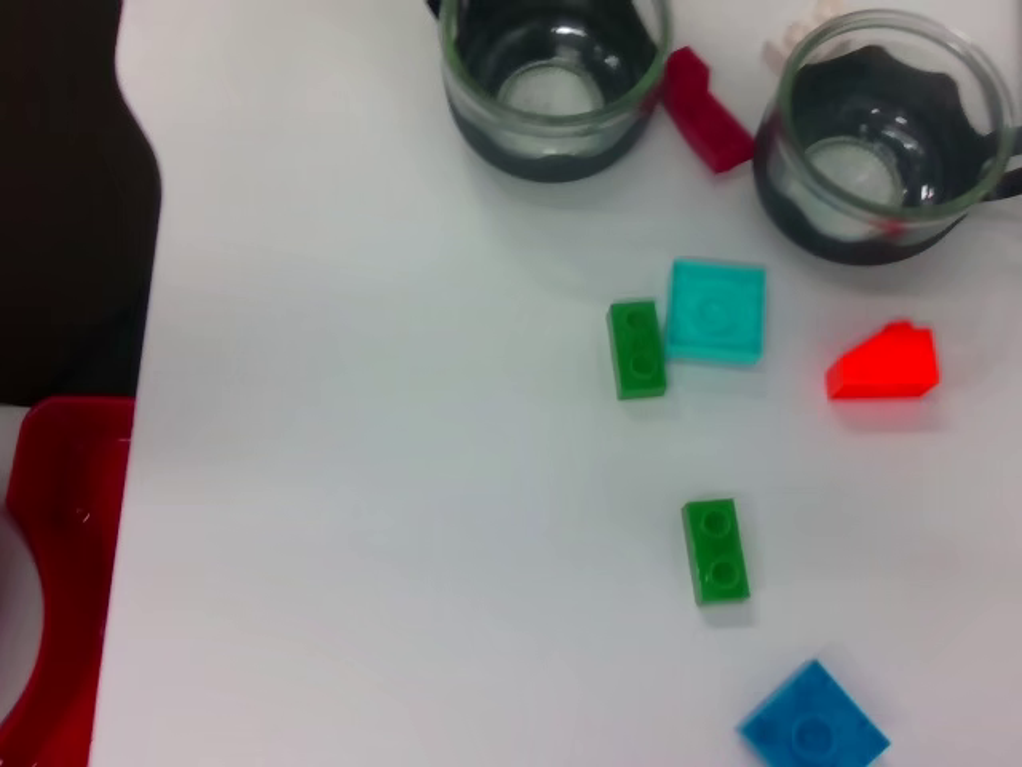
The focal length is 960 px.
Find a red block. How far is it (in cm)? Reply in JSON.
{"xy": [896, 363], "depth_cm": 32.6}
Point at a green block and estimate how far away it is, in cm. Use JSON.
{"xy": [636, 347], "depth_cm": 33.5}
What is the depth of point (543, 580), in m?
0.317
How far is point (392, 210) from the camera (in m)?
0.357
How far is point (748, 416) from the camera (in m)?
0.334
